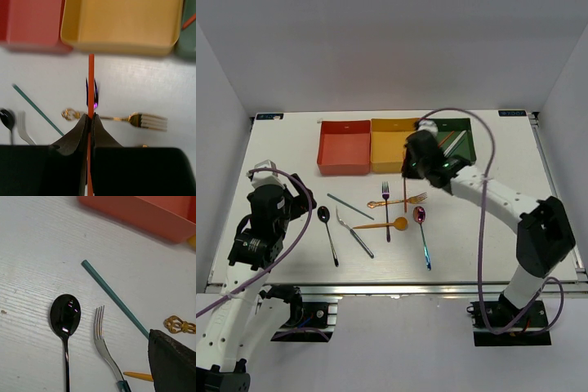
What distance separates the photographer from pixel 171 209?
17.89 inches

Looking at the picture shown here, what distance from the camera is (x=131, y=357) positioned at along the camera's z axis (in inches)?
14.79

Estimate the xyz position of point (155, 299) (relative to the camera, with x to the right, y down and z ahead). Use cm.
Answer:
(8.3, 0.7, 40.9)

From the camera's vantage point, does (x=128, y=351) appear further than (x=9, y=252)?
Yes

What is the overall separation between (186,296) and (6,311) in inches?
10.30

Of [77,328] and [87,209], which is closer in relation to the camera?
[77,328]

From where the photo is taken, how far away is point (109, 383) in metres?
0.357

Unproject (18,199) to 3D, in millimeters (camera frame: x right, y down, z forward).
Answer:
(-106, -126, 370)

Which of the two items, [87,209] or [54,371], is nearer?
[54,371]

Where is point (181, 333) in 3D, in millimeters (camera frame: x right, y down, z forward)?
(122, 58, 412)

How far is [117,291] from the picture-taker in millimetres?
390

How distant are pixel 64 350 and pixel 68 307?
0.182 ft

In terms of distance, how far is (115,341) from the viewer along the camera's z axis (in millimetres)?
373

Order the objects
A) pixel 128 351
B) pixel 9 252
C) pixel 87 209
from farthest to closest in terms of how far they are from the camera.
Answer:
pixel 87 209 → pixel 128 351 → pixel 9 252

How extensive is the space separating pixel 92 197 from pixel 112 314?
0.522 feet

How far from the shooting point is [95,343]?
362 millimetres

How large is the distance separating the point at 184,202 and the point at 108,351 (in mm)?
277

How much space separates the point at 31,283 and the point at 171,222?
0.688ft

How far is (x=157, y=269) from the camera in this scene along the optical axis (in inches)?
16.60

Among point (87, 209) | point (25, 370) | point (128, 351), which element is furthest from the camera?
point (87, 209)

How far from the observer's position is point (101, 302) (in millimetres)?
379

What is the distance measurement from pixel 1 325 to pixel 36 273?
0.078 m

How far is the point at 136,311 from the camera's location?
1.291 ft
